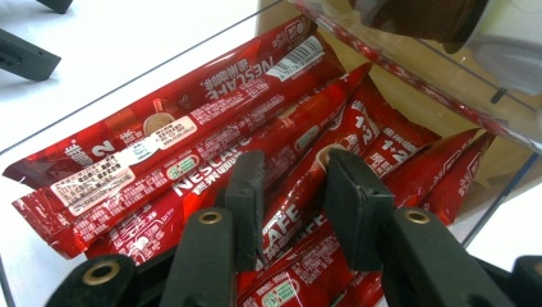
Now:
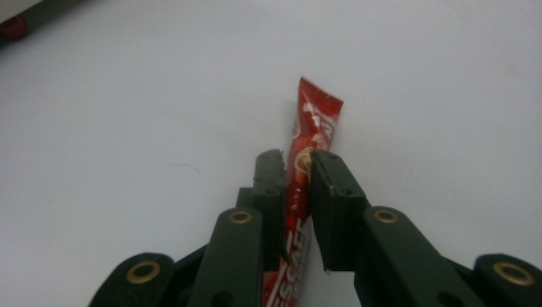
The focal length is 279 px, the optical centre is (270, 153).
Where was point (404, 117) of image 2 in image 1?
out of view
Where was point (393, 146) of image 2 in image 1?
out of view
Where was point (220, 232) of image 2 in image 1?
on the gripper
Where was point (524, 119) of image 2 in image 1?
out of view
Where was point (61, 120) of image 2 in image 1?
out of view
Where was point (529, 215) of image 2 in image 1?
out of view
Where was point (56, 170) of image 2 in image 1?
out of view
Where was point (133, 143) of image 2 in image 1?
out of view
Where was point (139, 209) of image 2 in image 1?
out of view
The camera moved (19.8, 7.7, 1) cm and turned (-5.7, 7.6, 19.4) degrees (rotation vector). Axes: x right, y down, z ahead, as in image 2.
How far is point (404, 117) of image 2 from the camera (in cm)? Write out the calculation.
Match in image 1: out of view, so can't triangulate
Estimated depth ≈ 15.5 cm
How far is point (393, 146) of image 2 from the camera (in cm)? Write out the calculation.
Match in image 1: out of view, so can't triangulate
Estimated depth ≈ 14.4 cm
